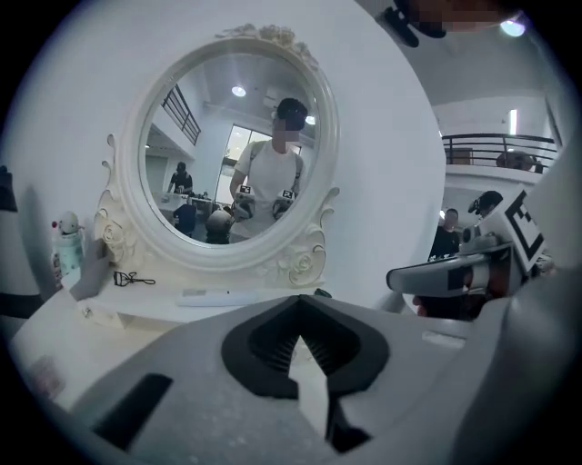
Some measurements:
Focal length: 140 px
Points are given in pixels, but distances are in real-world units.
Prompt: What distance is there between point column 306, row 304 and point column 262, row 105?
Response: approximately 44.2 cm

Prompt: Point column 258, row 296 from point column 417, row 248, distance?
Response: approximately 115.7 cm

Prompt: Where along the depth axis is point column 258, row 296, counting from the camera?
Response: approximately 32.1 cm

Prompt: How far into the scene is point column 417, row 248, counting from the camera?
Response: approximately 84.1 cm

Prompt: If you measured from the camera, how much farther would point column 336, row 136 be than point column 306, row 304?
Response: approximately 23.0 cm

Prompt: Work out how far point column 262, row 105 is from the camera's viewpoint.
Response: approximately 28.4 cm

